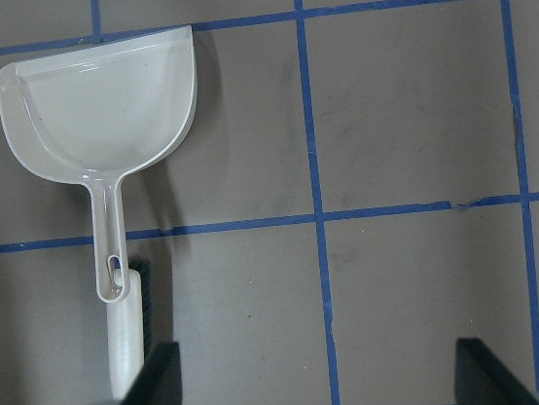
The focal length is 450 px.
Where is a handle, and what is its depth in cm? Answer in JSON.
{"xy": [111, 275], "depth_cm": 46.0}
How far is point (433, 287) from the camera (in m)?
0.53
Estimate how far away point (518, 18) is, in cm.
51.8
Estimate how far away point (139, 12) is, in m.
0.54
